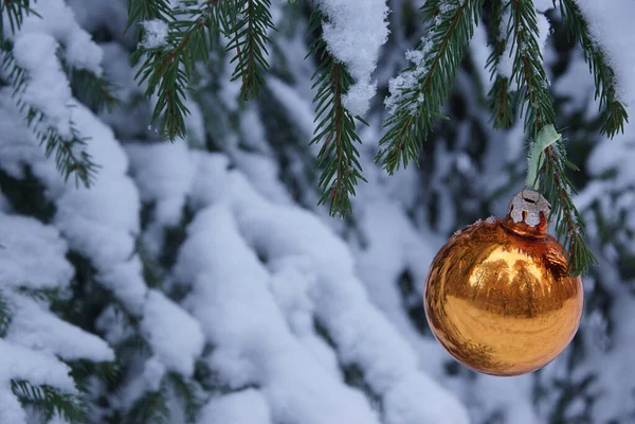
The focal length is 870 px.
Question: From this vantage point, how far off is the ornament hanging loop?
Options: 12.4 inches | 41.4 inches | 22.7 inches | 6.8 inches
Answer: 12.4 inches

Question: Would the surface at (574, 303) be farther from the viewpoint than the surface at (78, 363)?
Options: No | Yes
Answer: No

Question: depth from camera for the gold christmas ornament
Options: 7.2 inches | 23.6 inches | 13.0 inches | 3.9 inches
Answer: 13.0 inches

